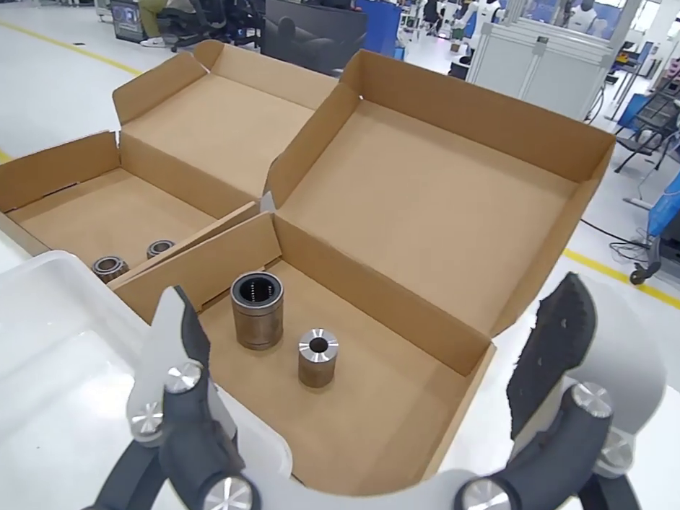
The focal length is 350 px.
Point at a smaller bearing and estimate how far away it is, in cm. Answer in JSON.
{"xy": [107, 267], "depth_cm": 41.4}
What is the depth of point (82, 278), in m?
0.29
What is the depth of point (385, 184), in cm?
42.6
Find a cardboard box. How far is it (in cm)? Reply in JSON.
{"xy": [206, 122], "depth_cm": 55.6}
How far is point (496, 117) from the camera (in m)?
0.39
